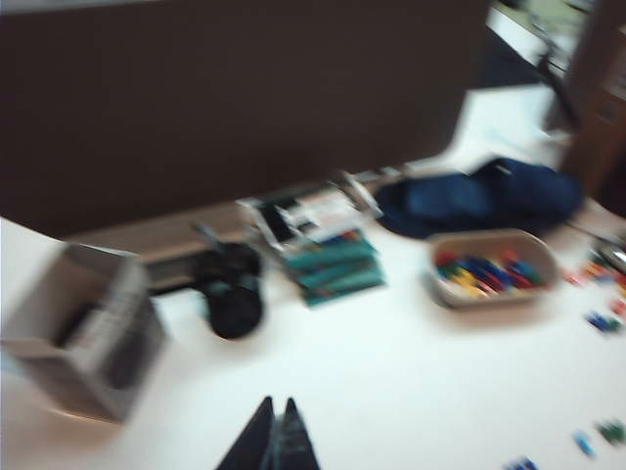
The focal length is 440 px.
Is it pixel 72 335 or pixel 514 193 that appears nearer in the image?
pixel 72 335

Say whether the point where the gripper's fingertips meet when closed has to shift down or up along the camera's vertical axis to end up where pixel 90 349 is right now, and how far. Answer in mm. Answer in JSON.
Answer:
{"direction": "down", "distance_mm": 71}

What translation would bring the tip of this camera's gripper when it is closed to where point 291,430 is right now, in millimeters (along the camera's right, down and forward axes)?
(4, -2, -11)

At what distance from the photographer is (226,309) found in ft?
1.908

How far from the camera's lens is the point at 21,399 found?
0.539 metres

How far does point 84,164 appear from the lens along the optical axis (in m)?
0.589

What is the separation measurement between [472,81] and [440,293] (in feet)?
1.166

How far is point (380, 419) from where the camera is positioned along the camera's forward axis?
53.7 centimetres

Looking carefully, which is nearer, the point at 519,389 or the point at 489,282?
the point at 519,389

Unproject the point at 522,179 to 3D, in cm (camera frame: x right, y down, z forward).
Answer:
(30.7, -8.6, 68.1)

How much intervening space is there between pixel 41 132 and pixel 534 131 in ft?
2.954

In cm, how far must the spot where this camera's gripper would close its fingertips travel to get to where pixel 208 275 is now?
48.6

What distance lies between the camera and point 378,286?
26.35 inches

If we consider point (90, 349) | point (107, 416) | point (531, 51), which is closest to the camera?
point (90, 349)

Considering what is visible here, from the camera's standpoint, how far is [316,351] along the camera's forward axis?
1.948ft

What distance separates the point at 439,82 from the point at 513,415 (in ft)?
1.610

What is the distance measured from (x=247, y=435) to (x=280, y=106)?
590 mm

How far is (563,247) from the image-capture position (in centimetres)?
73.5

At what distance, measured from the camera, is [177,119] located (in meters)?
0.589

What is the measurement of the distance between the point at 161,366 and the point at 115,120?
31.7 centimetres

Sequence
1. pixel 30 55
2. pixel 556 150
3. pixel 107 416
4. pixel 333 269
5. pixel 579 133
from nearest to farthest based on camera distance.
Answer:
1. pixel 30 55
2. pixel 107 416
3. pixel 333 269
4. pixel 579 133
5. pixel 556 150

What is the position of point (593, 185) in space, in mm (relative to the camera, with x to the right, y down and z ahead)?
(443, -83, 728)

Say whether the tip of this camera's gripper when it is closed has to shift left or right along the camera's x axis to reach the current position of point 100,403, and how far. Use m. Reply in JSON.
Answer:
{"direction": "left", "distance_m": 0.228}

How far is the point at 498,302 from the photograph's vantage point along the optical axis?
2.105 ft

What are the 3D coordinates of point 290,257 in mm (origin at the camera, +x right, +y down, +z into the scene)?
(-45, 30, 643)

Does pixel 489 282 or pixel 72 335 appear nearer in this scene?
pixel 72 335

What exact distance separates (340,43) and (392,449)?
0.512 metres
